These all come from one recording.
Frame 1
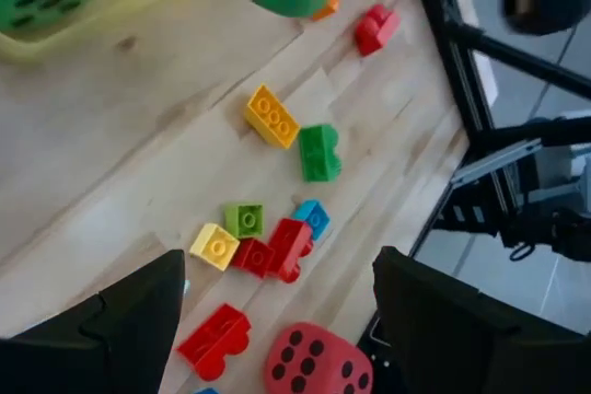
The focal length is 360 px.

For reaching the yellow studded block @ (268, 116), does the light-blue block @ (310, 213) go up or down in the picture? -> up
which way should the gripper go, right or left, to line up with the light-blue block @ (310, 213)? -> right
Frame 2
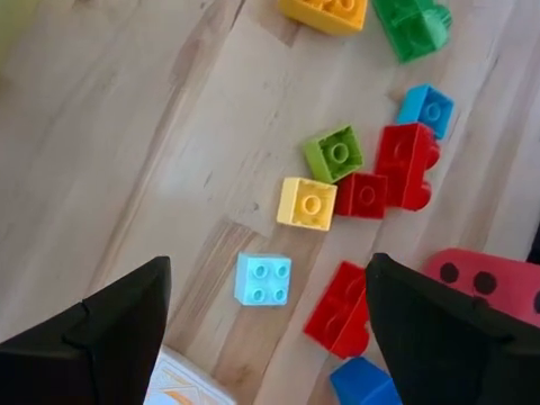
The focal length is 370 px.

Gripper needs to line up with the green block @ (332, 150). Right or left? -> right
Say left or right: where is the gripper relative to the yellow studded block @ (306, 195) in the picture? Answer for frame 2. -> left
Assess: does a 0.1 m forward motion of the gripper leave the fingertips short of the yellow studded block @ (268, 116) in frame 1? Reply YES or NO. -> YES
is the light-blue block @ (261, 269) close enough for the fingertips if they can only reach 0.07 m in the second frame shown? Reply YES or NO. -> NO
